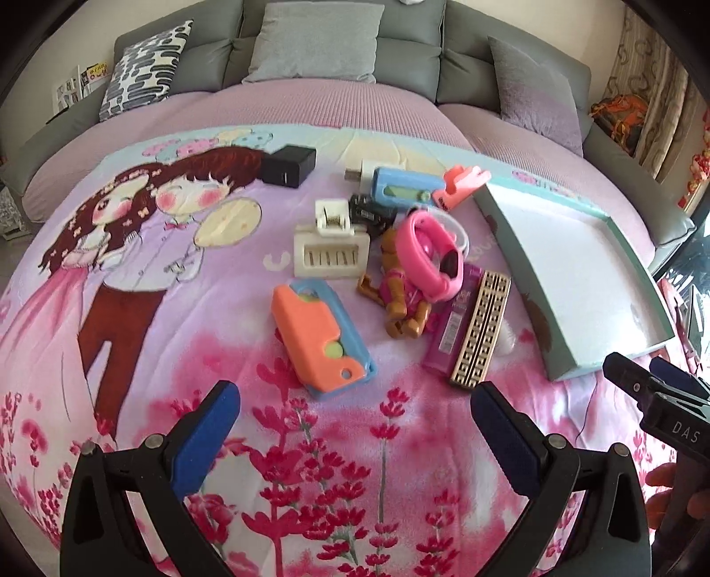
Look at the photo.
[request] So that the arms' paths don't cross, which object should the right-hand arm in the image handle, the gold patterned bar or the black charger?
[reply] the gold patterned bar
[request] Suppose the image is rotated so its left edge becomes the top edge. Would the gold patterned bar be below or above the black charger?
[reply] below
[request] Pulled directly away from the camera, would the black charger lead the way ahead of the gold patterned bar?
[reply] yes
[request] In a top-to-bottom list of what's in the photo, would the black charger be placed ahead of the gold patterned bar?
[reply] yes
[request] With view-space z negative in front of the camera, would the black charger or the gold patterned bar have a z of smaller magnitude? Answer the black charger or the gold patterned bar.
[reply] the gold patterned bar
